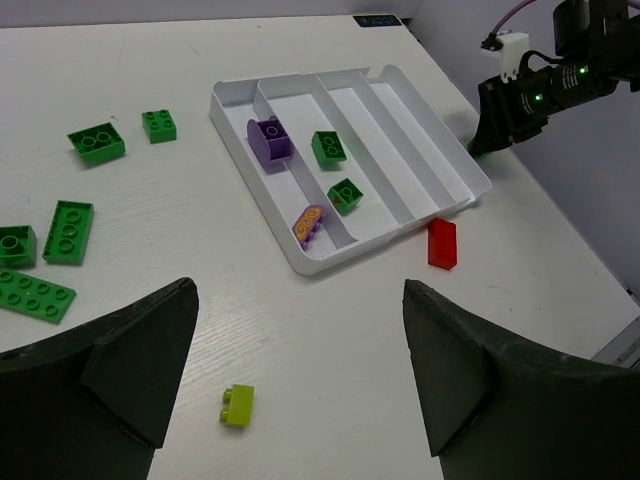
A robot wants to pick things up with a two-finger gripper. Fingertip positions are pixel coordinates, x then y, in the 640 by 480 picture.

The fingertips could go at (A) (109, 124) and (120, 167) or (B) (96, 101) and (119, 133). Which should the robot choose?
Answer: A

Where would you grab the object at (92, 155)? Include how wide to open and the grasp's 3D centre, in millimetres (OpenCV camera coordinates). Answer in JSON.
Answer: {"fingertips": [[59, 167], [132, 133]], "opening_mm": 89, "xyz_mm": [-241, -106, 437]}

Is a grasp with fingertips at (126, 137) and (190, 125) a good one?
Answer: Yes

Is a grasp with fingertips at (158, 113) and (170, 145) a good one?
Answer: Yes

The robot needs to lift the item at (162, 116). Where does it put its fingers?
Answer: [[136, 132], [181, 126]]

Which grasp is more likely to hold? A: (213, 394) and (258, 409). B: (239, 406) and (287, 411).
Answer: A

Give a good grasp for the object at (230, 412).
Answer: [[209, 404], [258, 409]]

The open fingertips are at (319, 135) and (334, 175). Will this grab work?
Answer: Yes

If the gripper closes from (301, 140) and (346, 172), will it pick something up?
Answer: Yes

